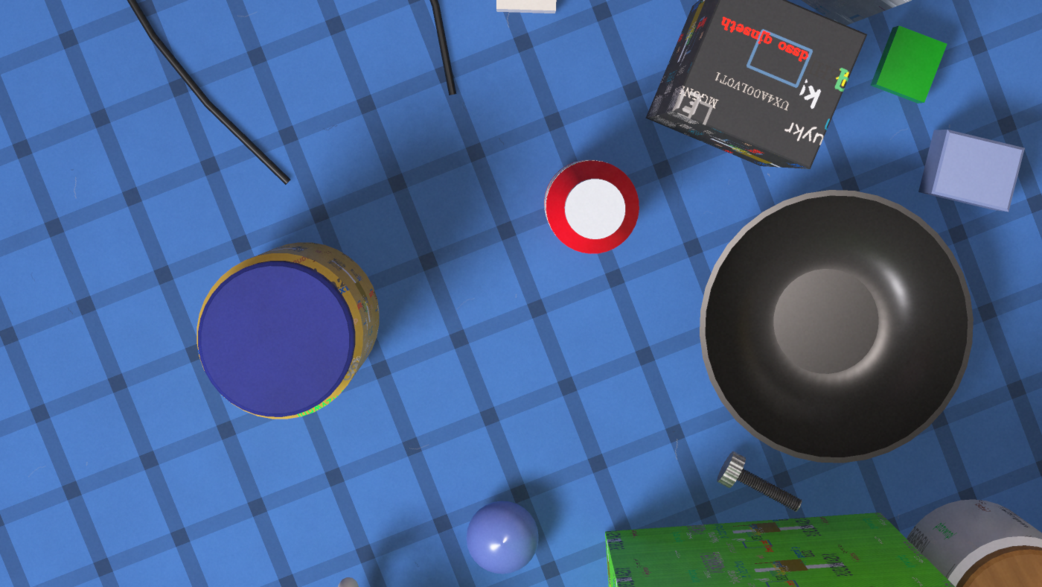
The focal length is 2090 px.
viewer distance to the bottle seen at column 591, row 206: 1045 millimetres
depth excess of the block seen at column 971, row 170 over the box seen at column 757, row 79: 162 millimetres
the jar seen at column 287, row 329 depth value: 1013 millimetres
